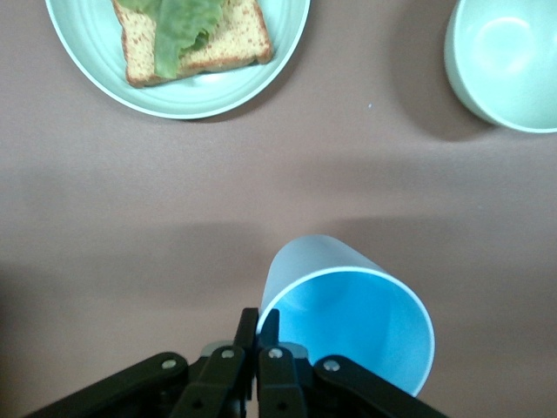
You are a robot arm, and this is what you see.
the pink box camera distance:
not in the image
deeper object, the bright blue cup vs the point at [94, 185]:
the point at [94, 185]
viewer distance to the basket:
basket not found
